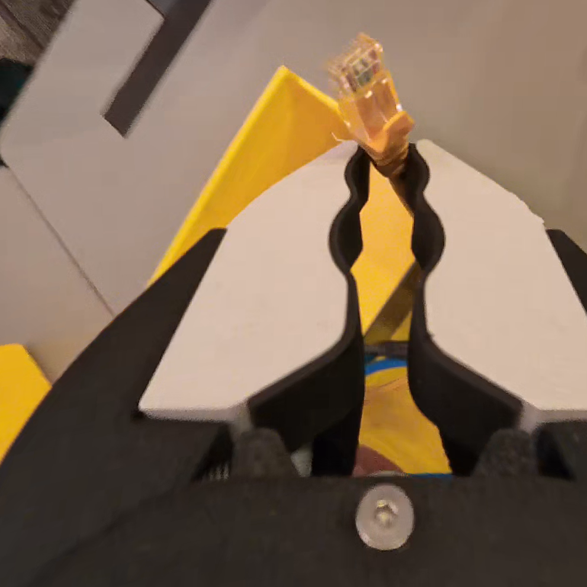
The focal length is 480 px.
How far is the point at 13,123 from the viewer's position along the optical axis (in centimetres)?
63.9

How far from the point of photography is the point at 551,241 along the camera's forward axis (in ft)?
0.271

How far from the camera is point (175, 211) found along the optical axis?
1.662ft

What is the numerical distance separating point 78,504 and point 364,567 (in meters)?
0.033

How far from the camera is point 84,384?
0.078m

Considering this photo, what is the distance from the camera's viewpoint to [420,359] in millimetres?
74

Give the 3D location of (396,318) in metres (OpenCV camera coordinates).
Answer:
(0.081, 0.015, 0.362)

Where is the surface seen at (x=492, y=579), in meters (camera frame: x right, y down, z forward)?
(0.019, 0.026, 0.049)

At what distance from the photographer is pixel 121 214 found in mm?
547

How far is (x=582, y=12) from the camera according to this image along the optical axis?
0.277 m

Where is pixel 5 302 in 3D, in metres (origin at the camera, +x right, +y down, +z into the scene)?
(-0.329, -0.007, 0.668)

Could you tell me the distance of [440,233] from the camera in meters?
0.089

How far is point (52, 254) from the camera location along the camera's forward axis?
0.615 m
